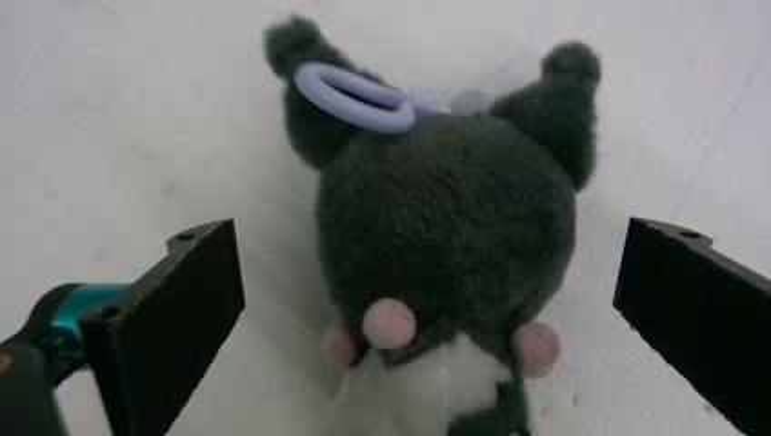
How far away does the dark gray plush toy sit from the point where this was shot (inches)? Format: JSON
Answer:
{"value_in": 3.1}
